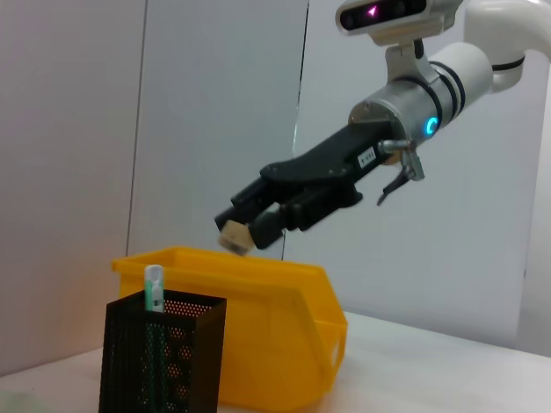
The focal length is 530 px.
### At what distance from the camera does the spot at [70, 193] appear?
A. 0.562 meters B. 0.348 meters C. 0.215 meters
A

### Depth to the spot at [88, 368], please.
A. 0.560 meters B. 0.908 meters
A

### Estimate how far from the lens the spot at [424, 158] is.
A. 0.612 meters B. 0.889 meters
B

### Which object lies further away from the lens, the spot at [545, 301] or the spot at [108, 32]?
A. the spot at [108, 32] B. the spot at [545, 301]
B

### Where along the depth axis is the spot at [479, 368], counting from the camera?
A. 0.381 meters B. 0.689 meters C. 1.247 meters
B

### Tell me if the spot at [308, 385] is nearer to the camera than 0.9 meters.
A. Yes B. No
A

